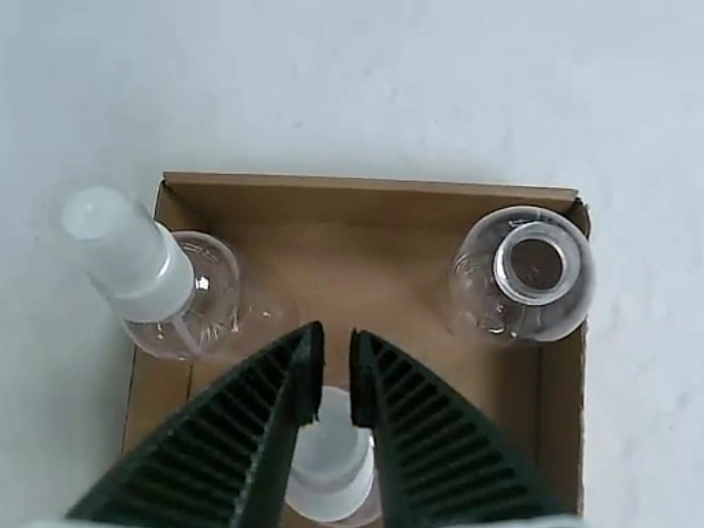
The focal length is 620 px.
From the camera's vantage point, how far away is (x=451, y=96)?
0.32 meters

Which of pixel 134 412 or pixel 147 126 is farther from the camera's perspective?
pixel 147 126

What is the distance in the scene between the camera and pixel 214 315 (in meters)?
0.19

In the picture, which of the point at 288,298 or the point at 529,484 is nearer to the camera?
the point at 529,484

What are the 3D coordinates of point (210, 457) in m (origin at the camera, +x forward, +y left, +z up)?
(0.097, 0.022, -0.030)

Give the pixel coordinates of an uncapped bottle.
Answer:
(523, 271)

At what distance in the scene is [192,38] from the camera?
0.34m

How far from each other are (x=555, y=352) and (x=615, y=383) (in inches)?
1.50

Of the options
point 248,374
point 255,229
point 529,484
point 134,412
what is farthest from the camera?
point 255,229

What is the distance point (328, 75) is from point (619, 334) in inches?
7.59

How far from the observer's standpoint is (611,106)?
308 millimetres

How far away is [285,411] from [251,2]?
284mm

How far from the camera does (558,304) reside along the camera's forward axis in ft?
0.61

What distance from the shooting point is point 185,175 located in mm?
253

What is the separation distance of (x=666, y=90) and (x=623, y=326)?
122mm

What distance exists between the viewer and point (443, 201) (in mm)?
250

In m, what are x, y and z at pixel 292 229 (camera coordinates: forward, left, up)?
(0.301, 0.029, 0.017)

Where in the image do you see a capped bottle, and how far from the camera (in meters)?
(154, 279), 0.154 meters

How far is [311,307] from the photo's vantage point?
0.963ft
